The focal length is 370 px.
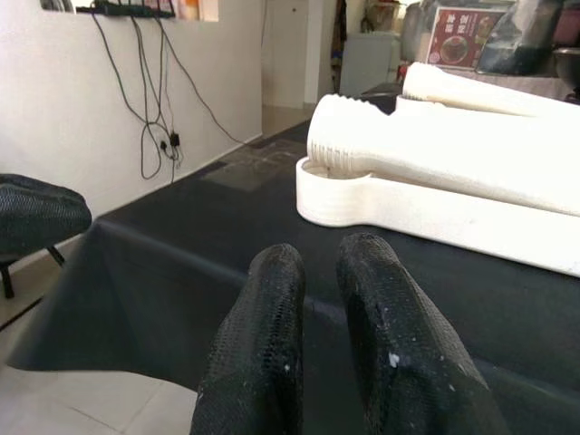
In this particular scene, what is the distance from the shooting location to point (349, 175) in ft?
0.78

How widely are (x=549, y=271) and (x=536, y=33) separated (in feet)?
4.28

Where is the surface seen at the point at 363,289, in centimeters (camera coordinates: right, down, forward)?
(1.5, 1.5, 7.3)

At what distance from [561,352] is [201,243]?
19.6cm

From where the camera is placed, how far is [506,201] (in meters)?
0.21

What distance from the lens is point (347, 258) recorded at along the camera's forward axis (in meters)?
0.09

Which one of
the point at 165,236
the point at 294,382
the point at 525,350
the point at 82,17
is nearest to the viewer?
the point at 294,382

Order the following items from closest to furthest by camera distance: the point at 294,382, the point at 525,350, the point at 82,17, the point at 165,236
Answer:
the point at 294,382, the point at 525,350, the point at 165,236, the point at 82,17

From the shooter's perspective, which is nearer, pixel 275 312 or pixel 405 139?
pixel 275 312

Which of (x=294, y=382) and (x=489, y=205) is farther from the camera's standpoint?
(x=489, y=205)

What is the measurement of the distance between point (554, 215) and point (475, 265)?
4.8 centimetres

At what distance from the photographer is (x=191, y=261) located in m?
0.22

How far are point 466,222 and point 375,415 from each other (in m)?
0.18

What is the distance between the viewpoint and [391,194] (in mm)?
233

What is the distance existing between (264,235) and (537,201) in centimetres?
15.9

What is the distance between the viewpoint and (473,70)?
4.162 ft

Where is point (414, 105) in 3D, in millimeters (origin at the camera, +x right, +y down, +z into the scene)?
(165, -142, 486)

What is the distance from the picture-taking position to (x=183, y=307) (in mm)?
227

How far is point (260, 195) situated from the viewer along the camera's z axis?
29.9 cm

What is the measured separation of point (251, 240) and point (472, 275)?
0.434 feet

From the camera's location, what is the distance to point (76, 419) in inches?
32.94

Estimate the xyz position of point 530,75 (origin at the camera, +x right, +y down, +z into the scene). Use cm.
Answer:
(80.1, -45.7, 122.4)

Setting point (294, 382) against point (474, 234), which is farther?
point (474, 234)
